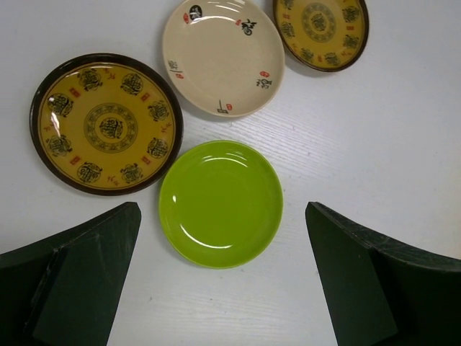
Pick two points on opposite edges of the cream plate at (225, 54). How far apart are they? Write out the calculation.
Real size: about 14.7 cm
Opposite edges: (163, 58), (284, 58)
Size in the image = 284 - 163 = 121 px
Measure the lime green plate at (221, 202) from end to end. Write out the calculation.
Real size: about 15.1 cm
Opposite edges: (221, 140), (221, 267)
Size in the image = 267 - 140 = 127 px
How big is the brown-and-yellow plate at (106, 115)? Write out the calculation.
Real size: about 14.8 cm
Opposite edges: (106, 53), (106, 194)
Size in the image = 194 - 53 = 141 px
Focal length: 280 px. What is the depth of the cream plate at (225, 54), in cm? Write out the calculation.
Distance = focal length * real size / size in the image = 280 * 14.7 / 121 = 34.0 cm
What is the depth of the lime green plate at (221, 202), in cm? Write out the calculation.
Distance = focal length * real size / size in the image = 280 * 15.1 / 127 = 33.3 cm
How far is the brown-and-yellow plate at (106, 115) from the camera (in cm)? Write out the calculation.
Distance = focal length * real size / size in the image = 280 * 14.8 / 141 = 29.4 cm
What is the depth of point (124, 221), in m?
0.132
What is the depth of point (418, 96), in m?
0.437
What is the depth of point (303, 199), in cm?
37.7
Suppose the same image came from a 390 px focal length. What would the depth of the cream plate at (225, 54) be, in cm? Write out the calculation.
Distance = focal length * real size / size in the image = 390 * 14.7 / 121 = 47.4 cm
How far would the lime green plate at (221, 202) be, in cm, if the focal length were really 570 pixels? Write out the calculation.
Distance = focal length * real size / size in the image = 570 * 15.1 / 127 = 67.8 cm
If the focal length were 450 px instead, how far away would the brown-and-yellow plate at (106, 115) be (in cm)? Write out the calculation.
Distance = focal length * real size / size in the image = 450 * 14.8 / 141 = 47.2 cm
